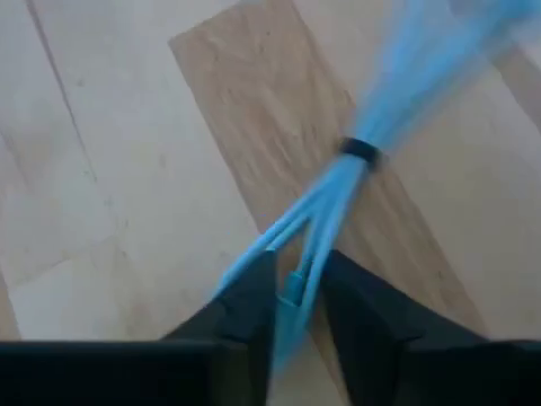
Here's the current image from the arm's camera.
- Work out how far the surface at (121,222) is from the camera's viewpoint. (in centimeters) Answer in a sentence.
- The camera is 12.3 cm from the surface at (121,222).
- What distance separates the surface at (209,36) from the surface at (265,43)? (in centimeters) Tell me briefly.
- roughly 2.1 cm
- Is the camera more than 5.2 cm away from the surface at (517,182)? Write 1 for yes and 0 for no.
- 1
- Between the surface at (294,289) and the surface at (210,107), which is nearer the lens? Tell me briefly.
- Closer: the surface at (294,289)
